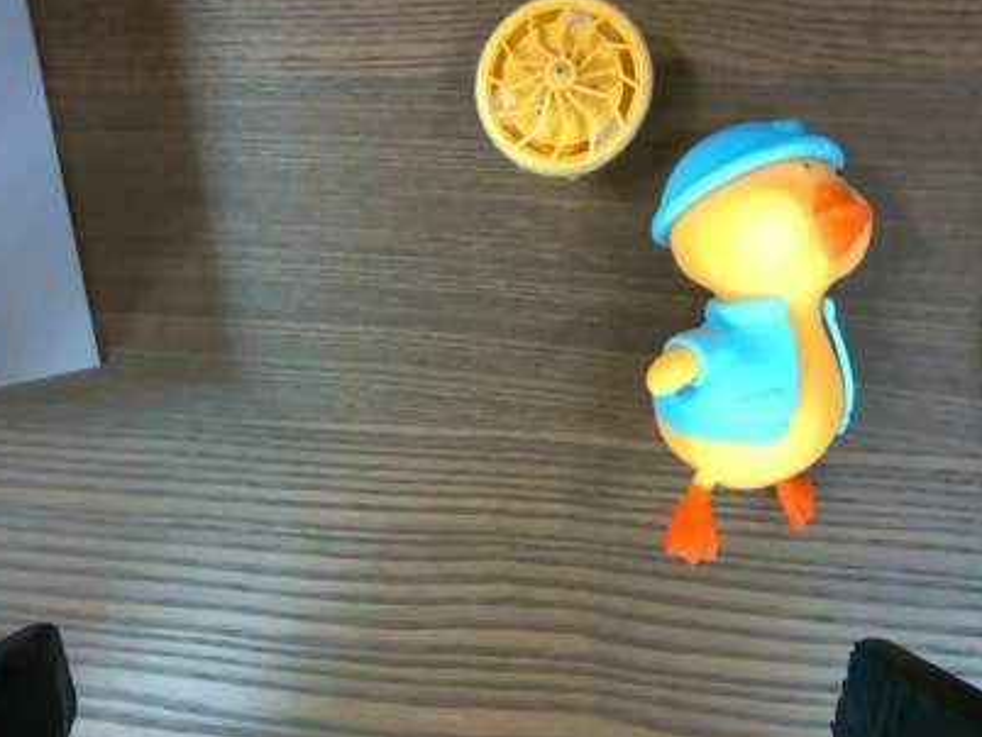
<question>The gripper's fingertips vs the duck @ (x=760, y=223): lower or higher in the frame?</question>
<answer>In the frame, the gripper's fingertips appear lower than the duck @ (x=760, y=223).</answer>
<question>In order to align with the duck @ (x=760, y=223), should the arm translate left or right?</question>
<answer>Compared with the jaws, the duck @ (x=760, y=223) is off to the right.</answer>
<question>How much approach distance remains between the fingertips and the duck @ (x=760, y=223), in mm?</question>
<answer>In the gripper's forward direction, the gap from the tips to the duck @ (x=760, y=223) measures 132 mm.</answer>
